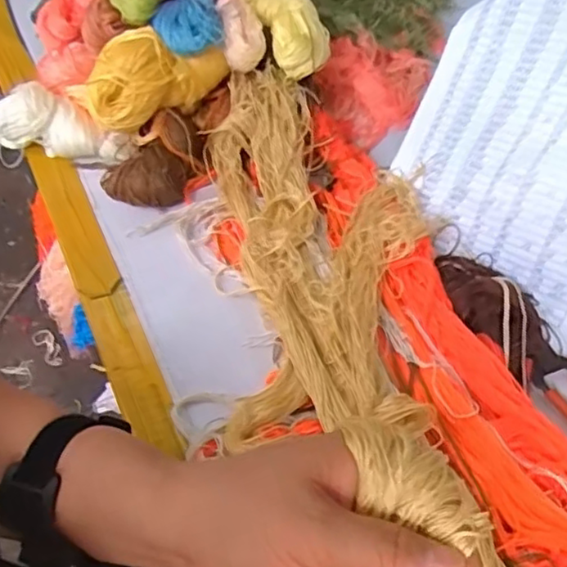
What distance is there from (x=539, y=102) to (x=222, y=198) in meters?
0.27

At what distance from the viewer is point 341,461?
0.26m

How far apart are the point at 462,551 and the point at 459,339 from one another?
267 mm

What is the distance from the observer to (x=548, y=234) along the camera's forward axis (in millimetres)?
528

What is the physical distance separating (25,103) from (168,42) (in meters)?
0.16

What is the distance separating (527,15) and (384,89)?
152 millimetres

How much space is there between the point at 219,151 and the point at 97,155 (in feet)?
0.41

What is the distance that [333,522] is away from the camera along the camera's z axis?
0.24m

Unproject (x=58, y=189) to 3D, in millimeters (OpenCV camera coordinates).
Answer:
(-222, -93, 623)

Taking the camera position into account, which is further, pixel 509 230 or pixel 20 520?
pixel 509 230

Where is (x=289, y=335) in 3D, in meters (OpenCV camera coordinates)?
(0.004, 0.041, 0.490)

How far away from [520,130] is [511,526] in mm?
310

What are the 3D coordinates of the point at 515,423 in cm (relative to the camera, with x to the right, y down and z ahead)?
(15.9, 9.8, 45.1)

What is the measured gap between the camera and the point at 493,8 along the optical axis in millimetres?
564

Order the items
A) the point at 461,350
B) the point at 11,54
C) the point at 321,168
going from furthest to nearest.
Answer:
the point at 11,54, the point at 321,168, the point at 461,350

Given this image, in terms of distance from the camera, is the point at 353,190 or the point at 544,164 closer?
the point at 544,164

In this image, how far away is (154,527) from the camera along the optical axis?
0.819 ft

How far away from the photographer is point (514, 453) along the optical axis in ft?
1.43

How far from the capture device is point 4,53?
82.0 cm

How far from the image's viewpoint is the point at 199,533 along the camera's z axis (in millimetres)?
241

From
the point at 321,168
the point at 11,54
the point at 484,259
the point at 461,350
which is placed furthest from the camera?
the point at 11,54

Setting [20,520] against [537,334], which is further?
[537,334]

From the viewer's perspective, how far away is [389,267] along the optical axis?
0.54 m
